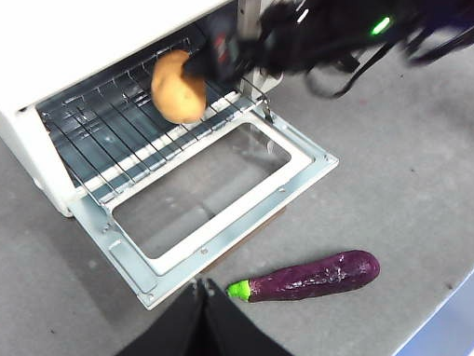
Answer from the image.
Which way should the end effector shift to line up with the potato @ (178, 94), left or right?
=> Left.
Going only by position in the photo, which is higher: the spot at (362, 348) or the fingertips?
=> The fingertips.
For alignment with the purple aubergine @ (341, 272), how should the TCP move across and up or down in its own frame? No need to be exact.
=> 144 mm right and 149 mm down.
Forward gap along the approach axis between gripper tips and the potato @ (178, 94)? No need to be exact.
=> 373 mm.
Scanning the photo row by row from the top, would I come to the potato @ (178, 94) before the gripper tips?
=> Yes.
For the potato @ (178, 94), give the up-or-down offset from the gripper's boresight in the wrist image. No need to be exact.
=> 25 mm up.
